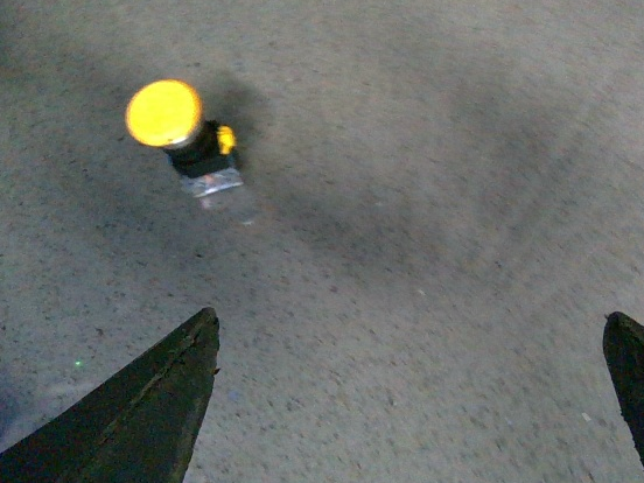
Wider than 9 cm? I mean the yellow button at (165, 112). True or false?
False

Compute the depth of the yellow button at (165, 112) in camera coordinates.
0.238 m

